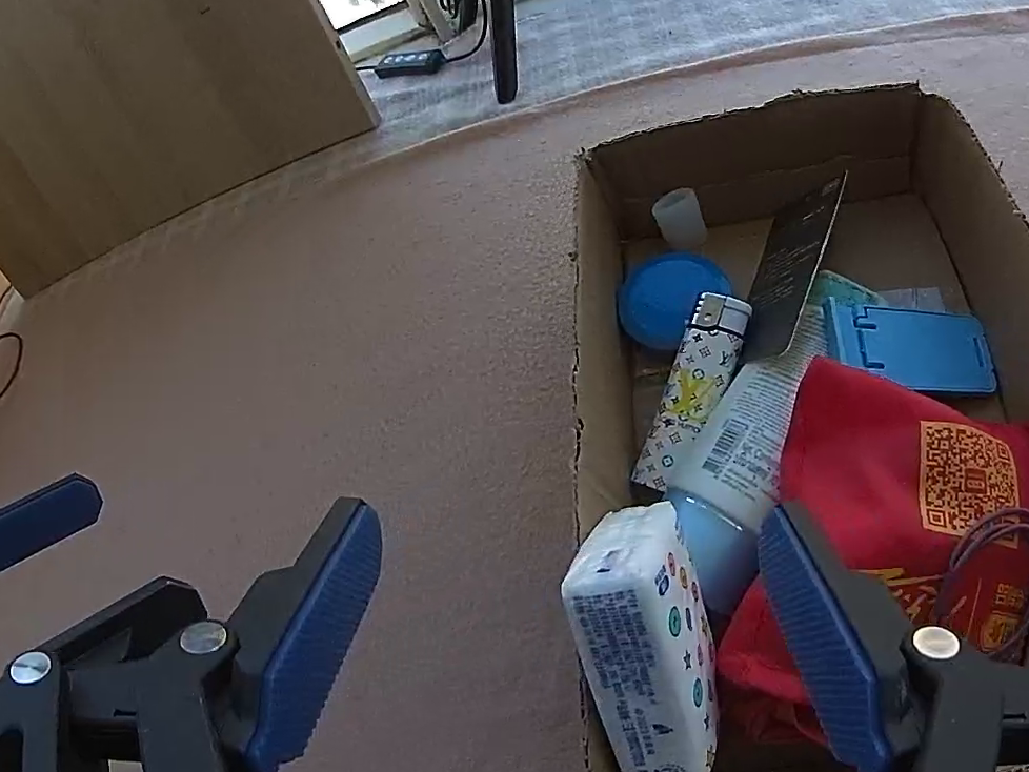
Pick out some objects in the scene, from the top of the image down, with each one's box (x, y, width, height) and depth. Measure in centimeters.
1. black card: [743, 171, 102, 192]; 25.9 cm
2. white plastic cap: [652, 187, 55, 62]; 28.8 cm
3. blue round lid: [618, 250, 113, 102]; 27.1 cm
4. patterned lighter: [631, 292, 120, 199]; 24.5 cm
5. blue plastic case: [823, 299, 173, 96]; 22.2 cm
6. white bottle: [665, 306, 160, 322]; 20.8 cm

